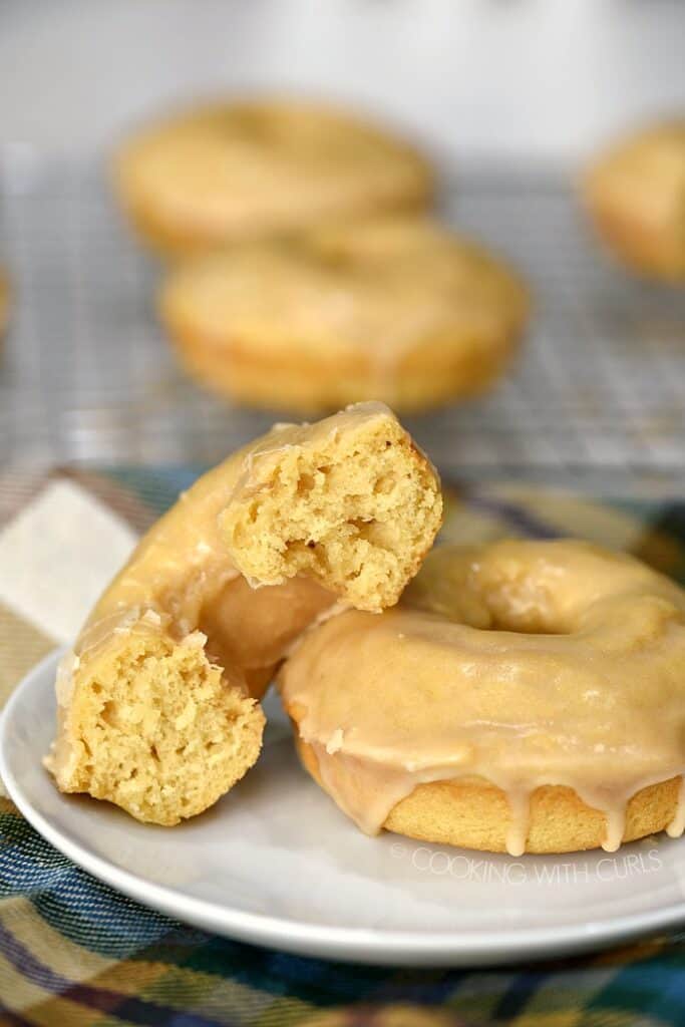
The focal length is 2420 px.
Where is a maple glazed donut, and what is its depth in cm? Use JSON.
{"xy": [228, 629], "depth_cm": 38.2}
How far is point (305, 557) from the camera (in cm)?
37.2
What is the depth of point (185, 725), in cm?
37.6
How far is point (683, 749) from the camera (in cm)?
36.8
